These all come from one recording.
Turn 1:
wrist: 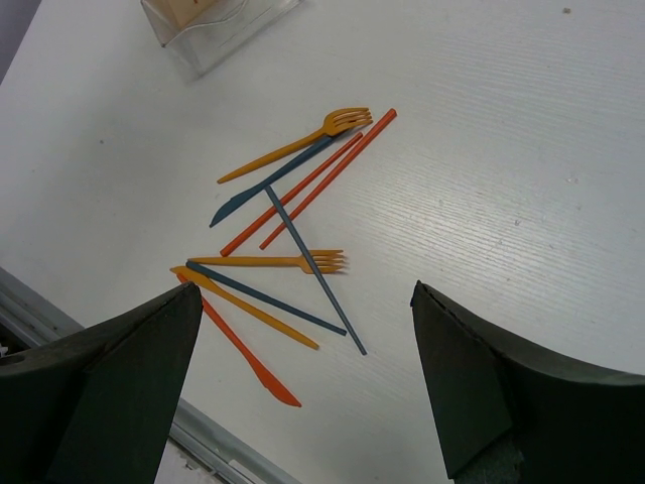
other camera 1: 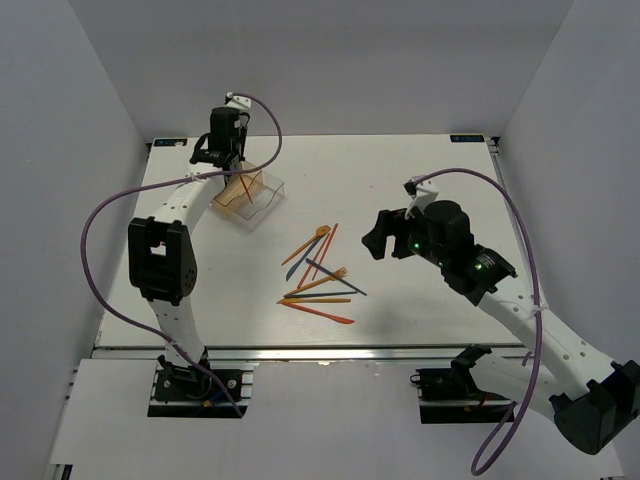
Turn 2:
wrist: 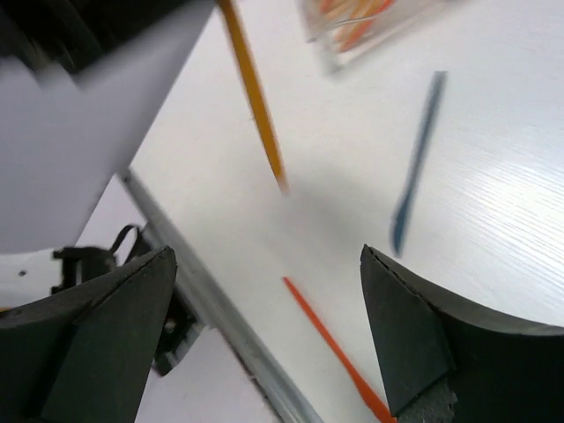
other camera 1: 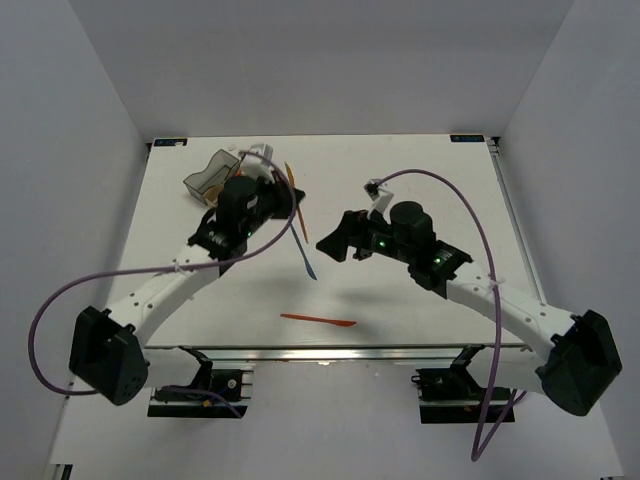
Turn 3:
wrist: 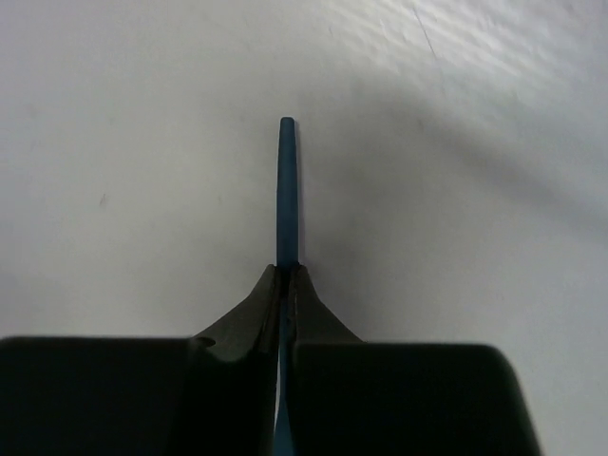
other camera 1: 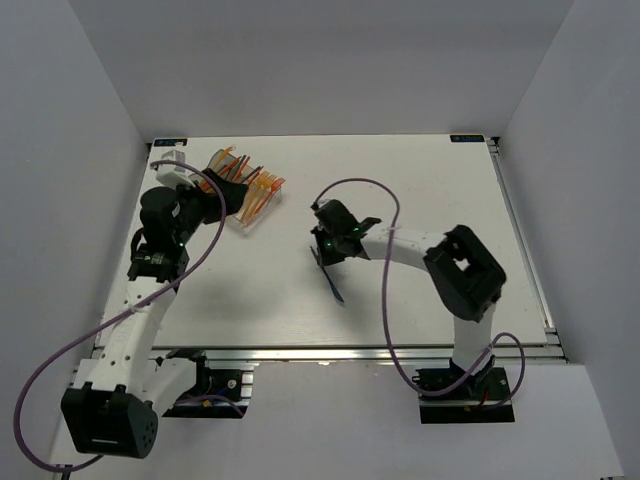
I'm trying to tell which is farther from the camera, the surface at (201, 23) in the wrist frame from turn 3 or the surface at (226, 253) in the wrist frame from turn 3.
surface at (226, 253) in the wrist frame from turn 3

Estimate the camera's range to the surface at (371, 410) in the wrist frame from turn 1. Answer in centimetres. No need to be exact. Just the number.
34

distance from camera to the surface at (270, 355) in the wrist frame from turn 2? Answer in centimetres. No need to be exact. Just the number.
39

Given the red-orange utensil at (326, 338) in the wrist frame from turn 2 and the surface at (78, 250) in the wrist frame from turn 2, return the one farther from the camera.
surface at (78, 250) in the wrist frame from turn 2

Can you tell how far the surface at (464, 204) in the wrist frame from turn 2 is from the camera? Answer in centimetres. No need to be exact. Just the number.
30

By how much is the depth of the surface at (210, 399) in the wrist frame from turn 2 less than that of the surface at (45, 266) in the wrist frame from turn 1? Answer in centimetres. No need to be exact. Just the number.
7

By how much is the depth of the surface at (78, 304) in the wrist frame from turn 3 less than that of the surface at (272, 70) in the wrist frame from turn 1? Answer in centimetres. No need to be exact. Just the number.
24

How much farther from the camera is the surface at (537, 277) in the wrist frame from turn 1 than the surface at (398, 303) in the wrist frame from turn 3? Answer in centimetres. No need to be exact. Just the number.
16

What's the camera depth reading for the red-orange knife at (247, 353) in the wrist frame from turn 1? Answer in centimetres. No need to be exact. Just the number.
38

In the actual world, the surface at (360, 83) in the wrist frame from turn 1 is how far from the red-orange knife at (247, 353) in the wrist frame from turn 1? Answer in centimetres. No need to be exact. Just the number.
29

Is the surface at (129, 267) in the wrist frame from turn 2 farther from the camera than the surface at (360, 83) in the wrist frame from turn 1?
No.

